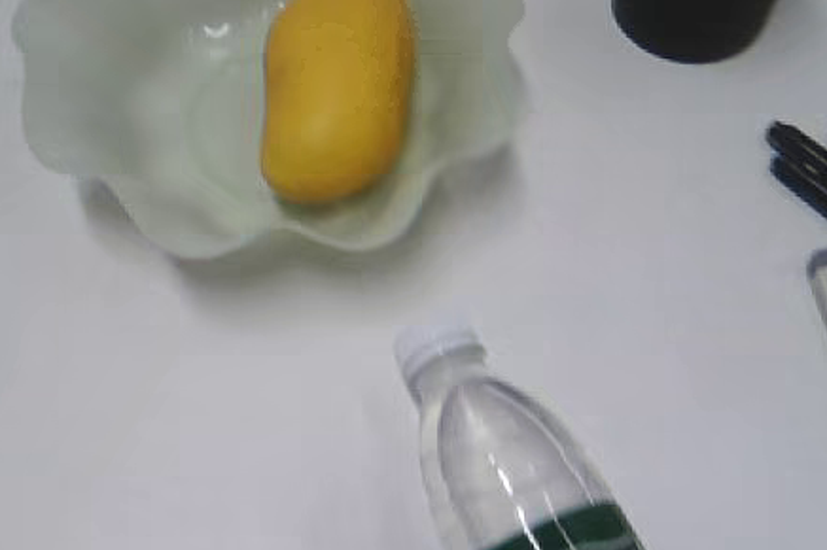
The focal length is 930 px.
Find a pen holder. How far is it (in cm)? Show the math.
Pixel: (697, 29)
Opposite edges: (621, 28), (761, 28)
Size in the image = 761 - 621 = 140 px
Physical size ~ 6.6 cm
Depth = focal length * physical size / size in the image = 930 * 6.6 / 140 = 43.8 cm
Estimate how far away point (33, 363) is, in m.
0.379
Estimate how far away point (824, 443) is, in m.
0.369
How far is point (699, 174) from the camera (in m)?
0.421
